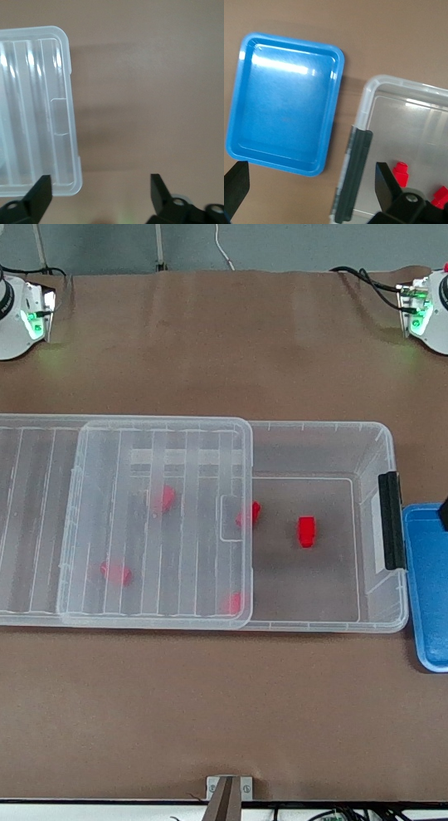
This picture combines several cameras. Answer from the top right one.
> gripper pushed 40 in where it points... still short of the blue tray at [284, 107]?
no
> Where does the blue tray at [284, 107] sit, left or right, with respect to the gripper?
left
